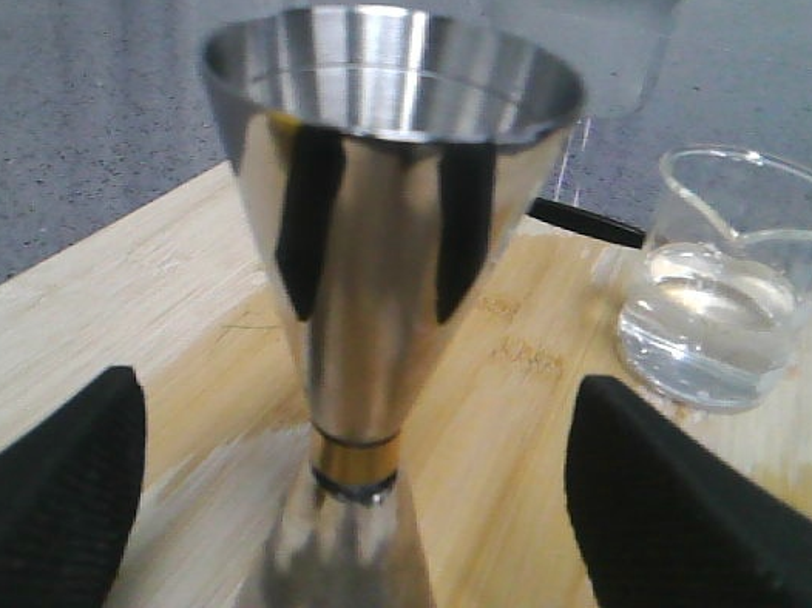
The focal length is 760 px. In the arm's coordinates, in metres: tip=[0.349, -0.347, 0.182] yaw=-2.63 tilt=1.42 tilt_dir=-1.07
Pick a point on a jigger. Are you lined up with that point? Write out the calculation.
Jigger: at (395, 136)
Where the gripper would land if it went straight down: (355, 464)
Error right in the picture: about -0.003 m
Error up in the picture: about -0.018 m, after correcting for the viewing angle (in raw pixels, the point is above the landing spot)
Picture right, in the arm's axes = (cos(yaw), sin(yaw)) = (cos(-2.63), sin(-2.63)) = (-0.872, -0.490)
Picture up, in the arm's axes = (-sin(yaw), cos(yaw)) = (0.490, -0.872)
Move = error right * picture right + error up * picture up = -0.003 * (-0.872, -0.490) + (-0.018) * (0.490, -0.872) = (-0.006, 0.017) m
Goal = tip + move = (0.349, -0.347) + (-0.006, 0.017) = (0.343, -0.330) m
Length of the move = sqrt((-0.006)^2 + 0.017^2) = 0.018 m
Lined up (within 0.02 m)? 0.018 < 0.02, so yes
